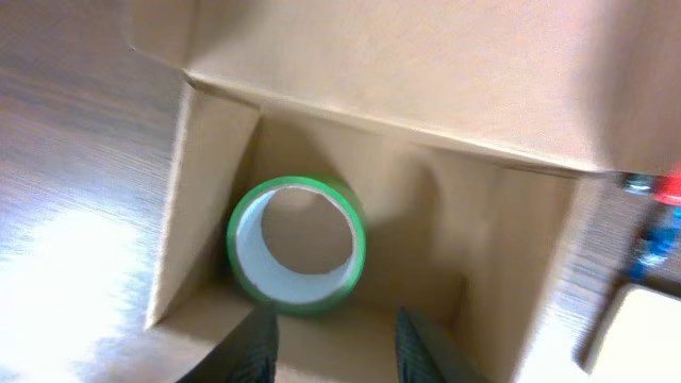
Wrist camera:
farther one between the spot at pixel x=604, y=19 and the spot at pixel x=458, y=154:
The spot at pixel x=458, y=154.
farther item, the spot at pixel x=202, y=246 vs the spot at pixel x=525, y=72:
The spot at pixel x=202, y=246.
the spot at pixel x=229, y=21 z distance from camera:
6.3 inches.
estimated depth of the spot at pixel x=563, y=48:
5.7 inches.
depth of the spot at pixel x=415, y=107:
6.0 inches.
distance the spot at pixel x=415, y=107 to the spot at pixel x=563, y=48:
2.6 inches.
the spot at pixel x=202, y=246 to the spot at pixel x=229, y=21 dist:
5.3 inches.
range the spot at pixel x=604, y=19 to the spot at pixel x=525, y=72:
1.5 inches.
